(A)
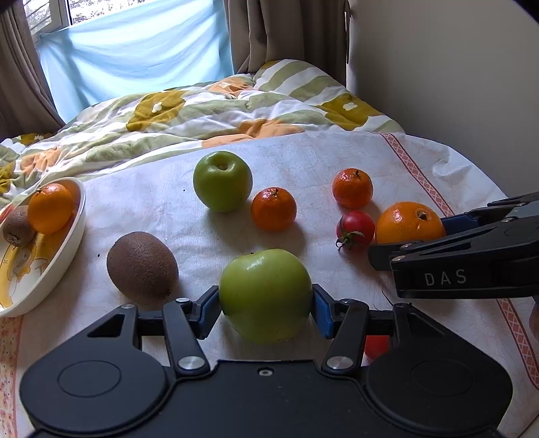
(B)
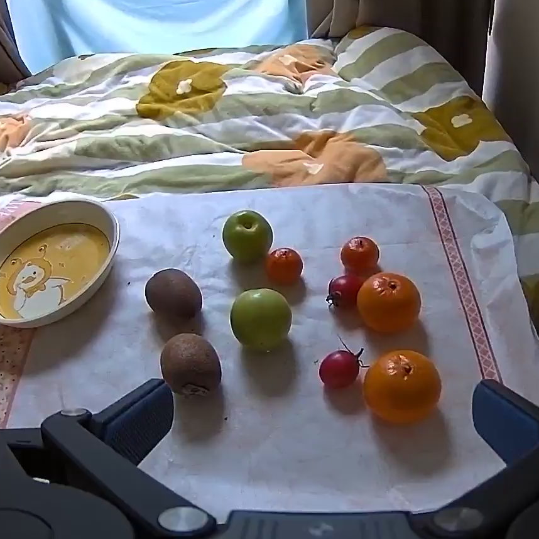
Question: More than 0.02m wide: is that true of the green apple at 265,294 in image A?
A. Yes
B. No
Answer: A.

